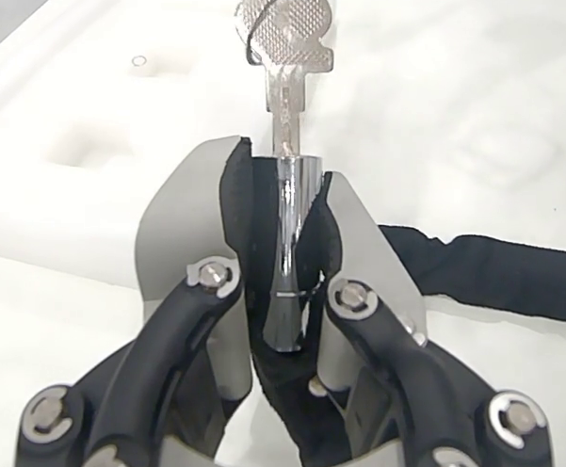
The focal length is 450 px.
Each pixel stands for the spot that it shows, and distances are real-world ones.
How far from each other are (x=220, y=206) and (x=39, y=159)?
0.207 m

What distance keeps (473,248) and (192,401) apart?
0.587 feet

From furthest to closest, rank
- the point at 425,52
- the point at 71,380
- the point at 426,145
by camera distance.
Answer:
the point at 425,52 > the point at 426,145 > the point at 71,380

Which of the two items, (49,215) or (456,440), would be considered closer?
(456,440)

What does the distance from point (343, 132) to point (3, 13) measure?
2214 mm

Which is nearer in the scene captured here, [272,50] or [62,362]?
[272,50]

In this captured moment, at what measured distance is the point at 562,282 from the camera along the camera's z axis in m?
0.210

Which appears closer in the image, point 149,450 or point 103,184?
point 149,450

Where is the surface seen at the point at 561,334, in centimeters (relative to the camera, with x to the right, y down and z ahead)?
(12.9, 4.7, 21.0)

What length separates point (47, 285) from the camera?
0.795ft

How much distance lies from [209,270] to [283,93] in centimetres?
5.4

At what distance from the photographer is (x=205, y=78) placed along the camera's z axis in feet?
0.972

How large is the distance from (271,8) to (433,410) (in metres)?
0.101

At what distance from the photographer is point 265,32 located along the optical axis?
11.6 cm

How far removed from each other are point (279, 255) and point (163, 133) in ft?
0.591

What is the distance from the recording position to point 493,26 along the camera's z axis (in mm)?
387

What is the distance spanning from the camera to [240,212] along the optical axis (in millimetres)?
105

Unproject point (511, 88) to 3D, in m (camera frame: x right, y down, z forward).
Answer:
(0.175, -0.110, 0.330)

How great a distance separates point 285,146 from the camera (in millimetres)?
113

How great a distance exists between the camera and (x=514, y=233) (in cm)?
24.8

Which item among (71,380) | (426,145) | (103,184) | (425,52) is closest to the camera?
(71,380)

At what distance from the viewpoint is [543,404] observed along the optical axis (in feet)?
0.629

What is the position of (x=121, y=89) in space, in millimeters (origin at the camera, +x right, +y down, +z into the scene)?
(-108, -96, 293)
